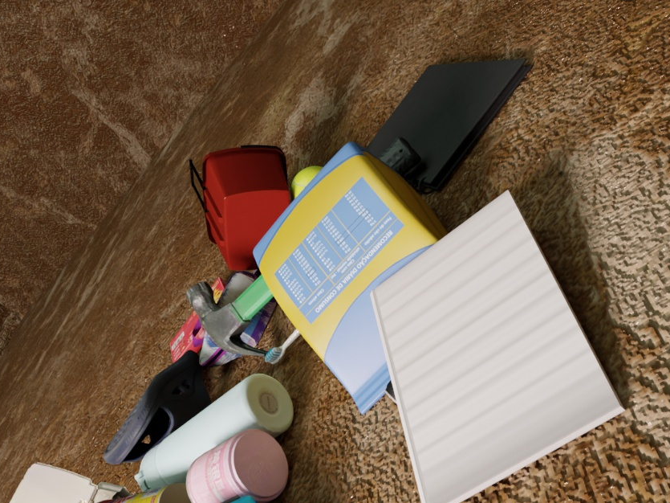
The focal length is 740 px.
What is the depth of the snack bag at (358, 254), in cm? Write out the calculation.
Opposite edges: (256, 245), (390, 379)
True size parallel to the image plane ≈ 17.4 cm
Apparent size = √((390 - 256)² + (379 - 245)²) = 190 px
Depth = focal length · true size / apparent size = 740 · 17.4 / 190 = 67.8 cm
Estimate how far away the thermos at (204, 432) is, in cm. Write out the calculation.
Opposite edges: (134, 476), (291, 398)
True size parallel to the image plane ≈ 18.4 cm
Apparent size = √((291 - 134)² + (476 - 398)²) = 175 px
Depth = focal length · true size / apparent size = 740 · 18.4 / 175 = 77.8 cm
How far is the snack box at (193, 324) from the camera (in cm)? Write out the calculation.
Opposite edges: (224, 287), (171, 359)
True size parallel to the image plane ≈ 13.5 cm
Apparent size = √((224 - 171)² + (359 - 287)²) = 89 px
Depth = focal length · true size / apparent size = 740 · 13.5 / 89 = 112.2 cm
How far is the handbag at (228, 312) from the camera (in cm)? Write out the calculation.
Opposite edges: (236, 271), (235, 358)
True size parallel to the image plane ≈ 11.6 cm
Apparent size = √((236 - 235)² + (358 - 271)²) = 87 px
Depth = focal length · true size / apparent size = 740 · 11.6 / 87 = 98.7 cm
